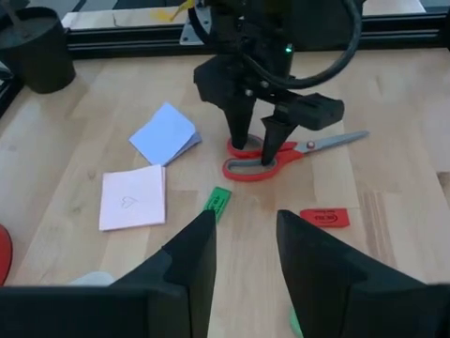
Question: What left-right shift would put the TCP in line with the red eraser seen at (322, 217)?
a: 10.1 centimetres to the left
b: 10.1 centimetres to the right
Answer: b

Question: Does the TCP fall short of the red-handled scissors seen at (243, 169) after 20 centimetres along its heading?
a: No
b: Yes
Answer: b

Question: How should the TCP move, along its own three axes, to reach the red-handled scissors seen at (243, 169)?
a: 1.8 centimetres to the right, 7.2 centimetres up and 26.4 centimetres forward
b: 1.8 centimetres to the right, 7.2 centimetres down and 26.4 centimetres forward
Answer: b

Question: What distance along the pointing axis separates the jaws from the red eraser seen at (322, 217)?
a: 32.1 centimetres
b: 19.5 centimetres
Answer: b

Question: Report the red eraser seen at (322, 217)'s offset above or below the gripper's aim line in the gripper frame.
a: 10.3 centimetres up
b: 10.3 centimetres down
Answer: b

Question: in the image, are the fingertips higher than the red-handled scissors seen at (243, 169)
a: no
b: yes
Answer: a

